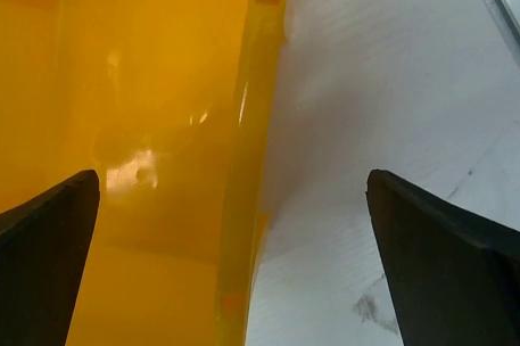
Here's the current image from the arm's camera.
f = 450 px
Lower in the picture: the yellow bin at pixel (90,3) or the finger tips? In the picture, the finger tips appear lower than the yellow bin at pixel (90,3).
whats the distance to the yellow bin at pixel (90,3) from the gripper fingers Around 10.5 cm to the yellow bin.
